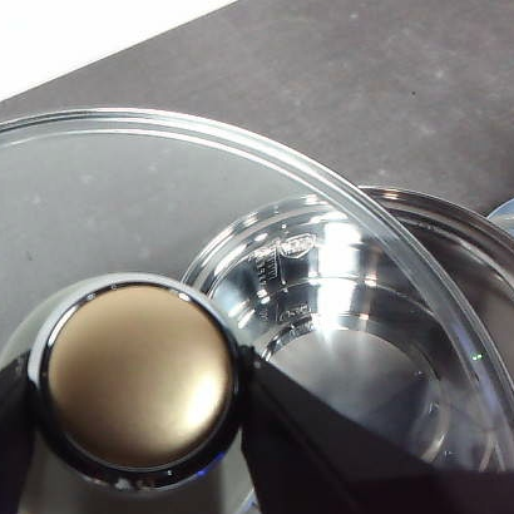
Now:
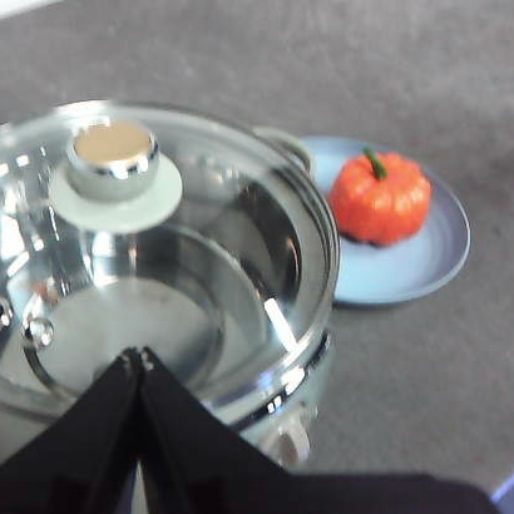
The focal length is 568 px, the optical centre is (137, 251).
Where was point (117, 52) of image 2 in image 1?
[358, 45]
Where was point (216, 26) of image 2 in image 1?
[478, 10]
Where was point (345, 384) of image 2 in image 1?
out of view
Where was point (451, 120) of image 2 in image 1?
out of view
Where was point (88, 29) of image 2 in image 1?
[328, 15]
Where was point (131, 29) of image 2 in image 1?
[376, 14]
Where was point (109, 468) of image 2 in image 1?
on the gripper
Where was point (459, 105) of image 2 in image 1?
out of view
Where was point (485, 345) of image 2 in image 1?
out of view
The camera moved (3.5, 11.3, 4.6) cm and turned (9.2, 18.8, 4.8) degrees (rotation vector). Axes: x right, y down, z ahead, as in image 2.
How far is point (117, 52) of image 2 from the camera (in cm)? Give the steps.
In image 1: (358, 45)
Lens distortion: small
With the camera's turn undone = (358, 45) rotated by (-9.2, -18.8, -4.8) degrees = (144, 145)
Parallax in y = 145 − 52 = 93 px
Pixels from centre = 145 − 251 = -106 px
Depth = (focal length × move down − pixels from centre × move ahead) / parallax = (568 × 11.3 − (-106) × 4.6) / 93 = (6418.4 − (-487.6)) / 93 = 6906 / 93 = 74.3 cm
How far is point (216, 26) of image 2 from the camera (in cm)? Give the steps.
In image 1: (478, 10)
Lens distortion: small
With the camera's turn undone = (478, 10) rotated by (-9.2, -18.8, -4.8) degrees = (236, 117)
Parallax in y = 117 − 26 = 91 px
Pixels from centre = 117 − 251 = -134 px
Depth = (focal length × move down − pixels from centre × move ahead) / parallax = (568 × 11.3 − (-134) × 4.6) / 91 = (6418.4 − (-616.4)) / 91 = 7034.8 / 91 = 77.3 cm
